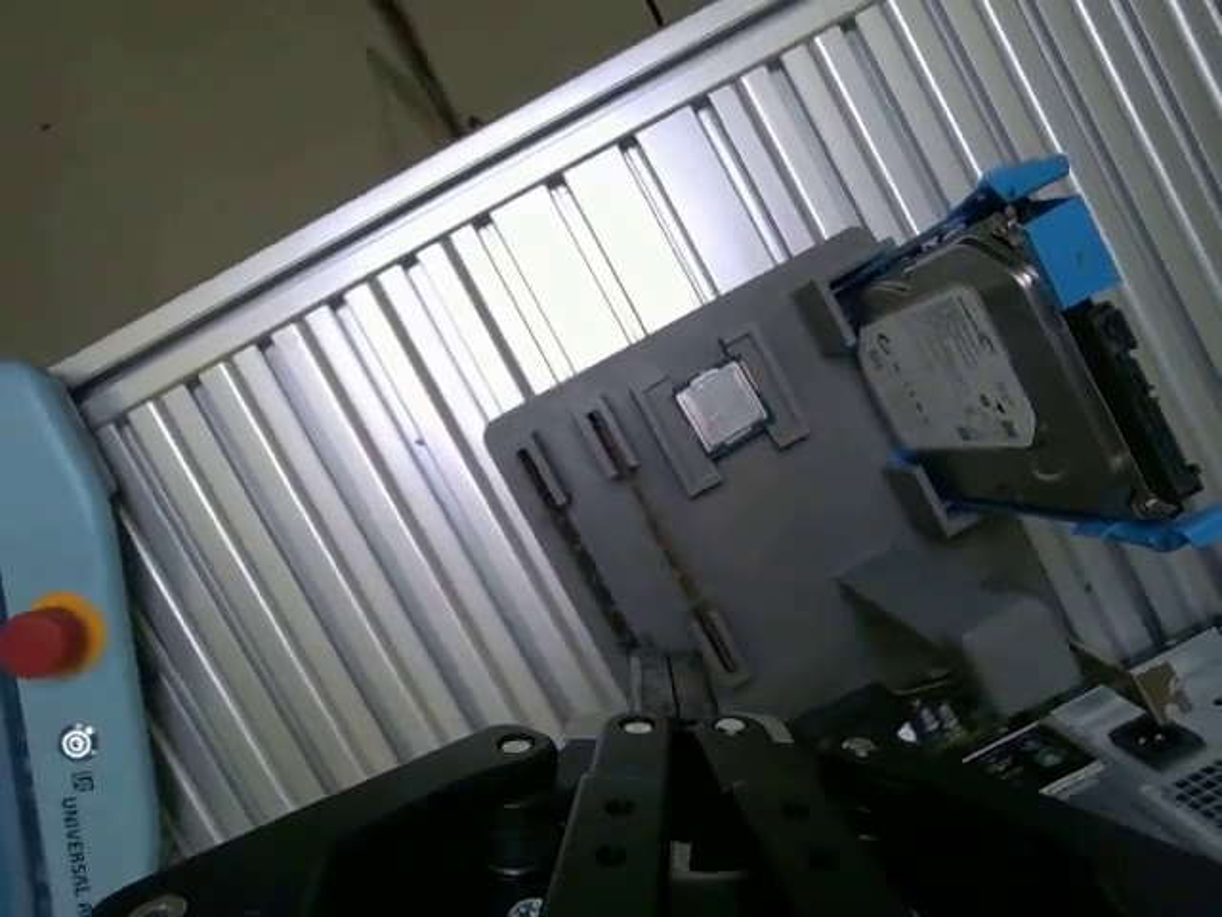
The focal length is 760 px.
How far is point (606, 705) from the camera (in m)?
0.368
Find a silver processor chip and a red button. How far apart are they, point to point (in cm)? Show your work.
Silver processor chip: at (718, 402), depth ≈ 34.3 cm
Red button: at (44, 640), depth ≈ 31.4 cm
Offset across the image ≈ 30.5 cm
Depth offset = 34.3 - 31.4 = 2.9 cm
Total distance = √(offset across the image² + depth offset²) = √(30.5² + 2.9²) = 30.6 cm
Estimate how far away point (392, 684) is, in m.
0.369
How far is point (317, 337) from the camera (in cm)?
36.0
